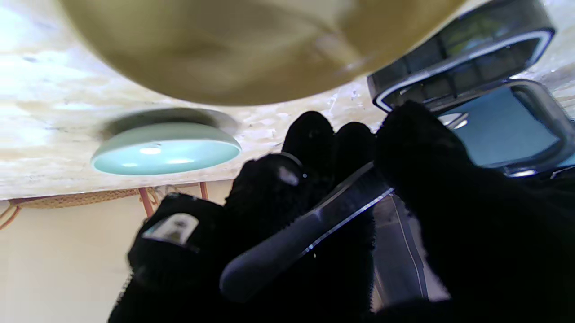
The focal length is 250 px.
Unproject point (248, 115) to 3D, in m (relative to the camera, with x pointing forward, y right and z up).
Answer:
(0.178, -0.021, 0.032)

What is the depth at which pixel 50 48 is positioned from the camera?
0.270 feet

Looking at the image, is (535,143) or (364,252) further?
(535,143)

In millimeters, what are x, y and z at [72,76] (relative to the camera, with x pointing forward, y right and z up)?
(99, -83, 34)

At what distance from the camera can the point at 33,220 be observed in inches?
12.31

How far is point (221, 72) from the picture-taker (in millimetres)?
92

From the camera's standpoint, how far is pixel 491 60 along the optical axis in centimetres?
12.5

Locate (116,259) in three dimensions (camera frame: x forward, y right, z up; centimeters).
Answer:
(35.5, -23.3, -14.5)

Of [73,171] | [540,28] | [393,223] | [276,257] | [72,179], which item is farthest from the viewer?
[393,223]

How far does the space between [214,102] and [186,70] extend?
0.017 metres

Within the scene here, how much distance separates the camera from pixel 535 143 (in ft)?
0.401

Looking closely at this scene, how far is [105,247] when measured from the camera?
0.351m

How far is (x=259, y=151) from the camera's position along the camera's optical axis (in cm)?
30.7

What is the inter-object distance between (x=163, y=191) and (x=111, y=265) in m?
0.130

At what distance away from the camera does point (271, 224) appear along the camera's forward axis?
72mm

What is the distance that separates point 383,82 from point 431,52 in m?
0.023

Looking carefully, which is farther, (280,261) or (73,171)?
(73,171)

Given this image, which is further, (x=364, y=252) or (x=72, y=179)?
(x=72, y=179)

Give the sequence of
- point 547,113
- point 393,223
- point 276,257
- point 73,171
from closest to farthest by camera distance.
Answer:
point 276,257
point 547,113
point 73,171
point 393,223

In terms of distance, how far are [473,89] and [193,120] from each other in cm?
17.2

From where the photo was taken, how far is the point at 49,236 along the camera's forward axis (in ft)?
1.039

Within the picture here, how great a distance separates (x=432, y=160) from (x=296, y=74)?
0.060 meters

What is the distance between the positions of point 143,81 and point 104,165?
122 millimetres
